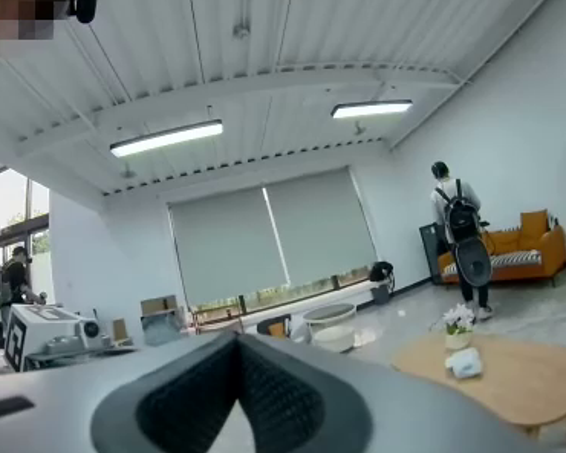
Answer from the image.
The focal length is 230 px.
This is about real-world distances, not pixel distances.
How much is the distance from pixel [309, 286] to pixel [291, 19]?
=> 12.7 ft
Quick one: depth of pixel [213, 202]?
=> 13.4 ft
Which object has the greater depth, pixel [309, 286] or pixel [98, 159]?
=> Pixel [309, 286]
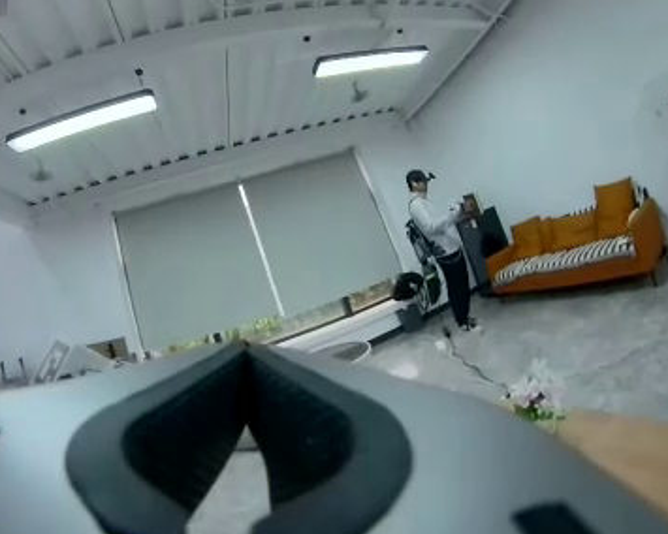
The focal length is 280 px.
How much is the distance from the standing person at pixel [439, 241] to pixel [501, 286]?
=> 3.4 ft
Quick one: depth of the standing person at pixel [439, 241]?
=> 9.8 ft
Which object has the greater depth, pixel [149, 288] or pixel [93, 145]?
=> Pixel [149, 288]
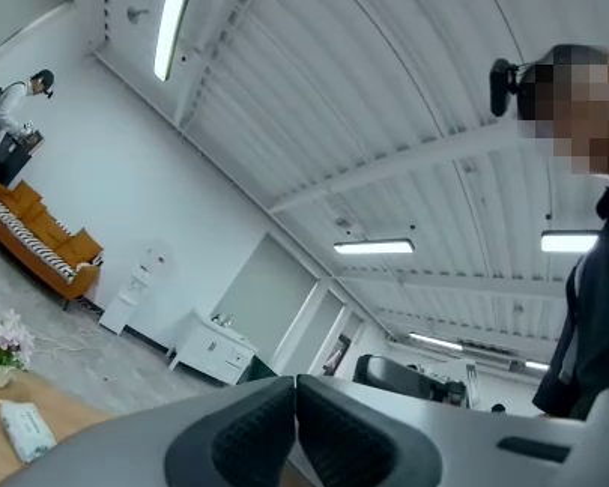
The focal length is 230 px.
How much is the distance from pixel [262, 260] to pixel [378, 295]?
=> 8.8 ft
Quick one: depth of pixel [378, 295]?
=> 15.8 ft
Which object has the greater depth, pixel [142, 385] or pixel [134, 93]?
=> Pixel [134, 93]
